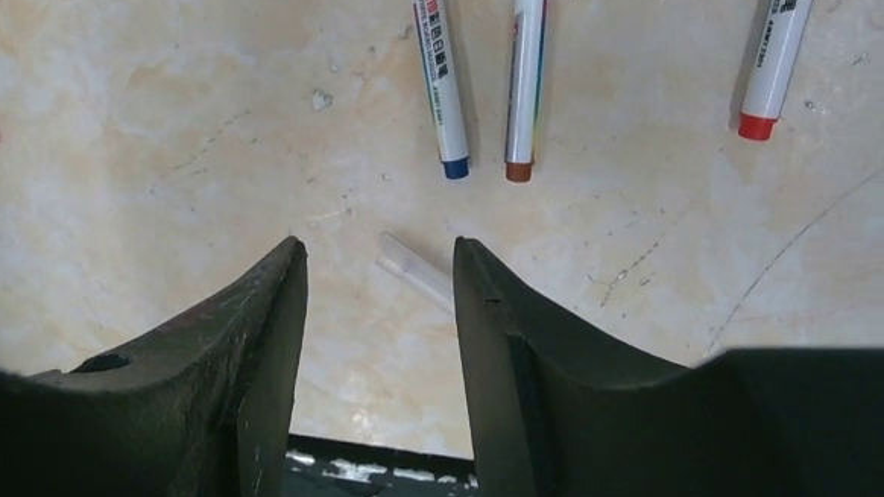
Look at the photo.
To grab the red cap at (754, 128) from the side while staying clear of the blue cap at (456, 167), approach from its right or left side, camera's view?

right

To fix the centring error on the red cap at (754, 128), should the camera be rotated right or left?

right

